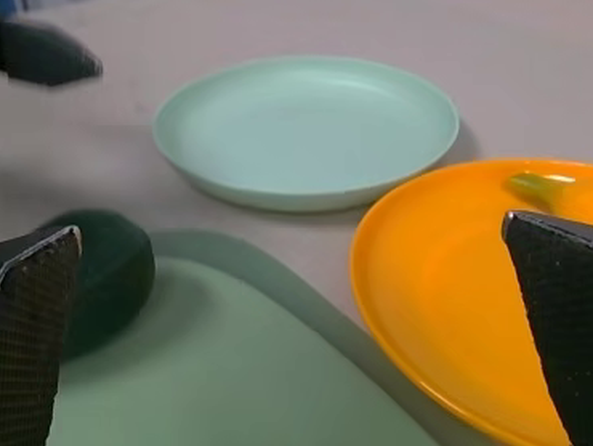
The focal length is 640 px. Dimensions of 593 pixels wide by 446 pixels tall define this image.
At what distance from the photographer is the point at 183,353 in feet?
0.869

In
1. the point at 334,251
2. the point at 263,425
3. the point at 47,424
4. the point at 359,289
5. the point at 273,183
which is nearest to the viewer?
the point at 47,424

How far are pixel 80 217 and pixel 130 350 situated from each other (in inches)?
2.37

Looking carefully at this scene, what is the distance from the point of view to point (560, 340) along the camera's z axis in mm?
91

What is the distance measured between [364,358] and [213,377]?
61 mm

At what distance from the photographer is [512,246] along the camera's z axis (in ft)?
0.338

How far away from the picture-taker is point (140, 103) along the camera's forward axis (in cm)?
48.0

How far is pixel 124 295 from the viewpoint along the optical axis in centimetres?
25.2

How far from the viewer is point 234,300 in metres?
0.289

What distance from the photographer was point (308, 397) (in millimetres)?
247

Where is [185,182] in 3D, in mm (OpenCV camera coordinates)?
(-68, -25, 382)

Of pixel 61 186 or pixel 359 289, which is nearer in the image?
pixel 359 289

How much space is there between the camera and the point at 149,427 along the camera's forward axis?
23.6cm

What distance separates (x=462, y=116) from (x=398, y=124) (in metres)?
0.054

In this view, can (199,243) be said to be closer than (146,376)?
No

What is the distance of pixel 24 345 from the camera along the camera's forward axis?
0.074 metres

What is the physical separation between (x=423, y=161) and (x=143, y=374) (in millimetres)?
206

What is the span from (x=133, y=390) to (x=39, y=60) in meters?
0.152

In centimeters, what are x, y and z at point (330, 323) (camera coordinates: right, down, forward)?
(1.4, 4.3, 27.8)

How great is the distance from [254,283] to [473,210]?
0.122 meters

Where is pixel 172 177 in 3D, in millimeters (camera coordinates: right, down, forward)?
(-77, -28, 386)

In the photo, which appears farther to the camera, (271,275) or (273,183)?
(273,183)

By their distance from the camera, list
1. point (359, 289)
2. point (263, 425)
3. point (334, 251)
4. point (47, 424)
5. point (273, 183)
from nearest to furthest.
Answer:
point (47, 424), point (263, 425), point (359, 289), point (334, 251), point (273, 183)
